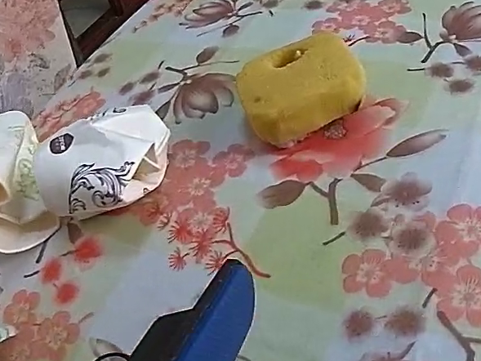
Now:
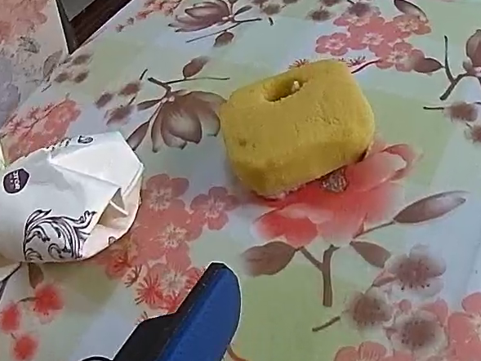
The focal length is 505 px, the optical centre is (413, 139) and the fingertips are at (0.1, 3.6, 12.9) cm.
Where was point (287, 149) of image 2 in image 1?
[295, 100]
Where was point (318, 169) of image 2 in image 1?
[321, 118]
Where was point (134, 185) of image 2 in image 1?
[163, 147]
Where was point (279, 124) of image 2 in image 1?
[287, 82]
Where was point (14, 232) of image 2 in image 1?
[61, 185]
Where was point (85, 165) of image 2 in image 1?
[122, 127]
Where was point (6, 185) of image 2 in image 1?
[52, 148]
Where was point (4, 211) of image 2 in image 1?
[51, 170]
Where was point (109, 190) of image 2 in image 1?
[144, 145]
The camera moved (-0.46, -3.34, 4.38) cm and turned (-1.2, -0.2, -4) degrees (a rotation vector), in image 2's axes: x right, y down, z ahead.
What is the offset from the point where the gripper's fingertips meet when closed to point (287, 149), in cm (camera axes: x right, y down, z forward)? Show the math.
Same point in image 1: (295, 100)
Lens distortion: small
Without the rotation = (295, 100) rotated by (1.2, 0.2, 4) degrees = (300, 81)
Disparity in y = 81 - 149 = -68 px
Pixels from centre = 81 - 139 = -58 px
Depth = (focal length · move down - pixels from centre · move ahead) / disparity = (505 · (-3.34) - (-58) · 4.38) / (-68) = (-1686.7 - (-254.04)) / (-68) = -1432.66 / (-68) = 21.1 cm
Right of the camera = (x - centre x) · depth / focal length = (287 - 413) · 21.1 / 505 = -5.3 cm
Down from the camera = (y - centre y) · depth / focal length = (149 - 139) · 21.1 / 505 = 0.4 cm
Offset = (right, down, depth) - fingertips = (-5.3, 0.4, 21.1) - (0.1, 3.6, 12.9) = (-5.4, -3.2, 8.2) cm
Between the fingers? no
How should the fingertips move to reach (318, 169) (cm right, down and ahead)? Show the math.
Same point in image 1: (321, 118)
Lens distortion: small
Without the rotation = (321, 118) rotated by (1.2, 0.2, 4) degrees = (325, 101)
Disparity in y = 101 - 169 = -68 px
Pixels from centre = 101 - 139 = -38 px
Depth = (focal length · move down - pixels from centre · move ahead) / disparity = (505 · (-3.34) - (-38) · 4.38) / (-68) = (-1686.7 - (-166.44)) / (-68) = -1520.26 / (-68) = 22.4 cm
Right of the camera = (x - centre x) · depth / focal length = (318 - 413) · 22.4 / 505 = -4.2 cm
Down from the camera = (y - centre y) · depth / focal length = (169 - 139) · 22.4 / 505 = 1.3 cm
Offset = (right, down, depth) - fingertips = (-4.2, 1.3, 22.4) - (0.1, 3.6, 12.9) = (-4.3, -2.3, 9.5) cm
Between the fingers? no
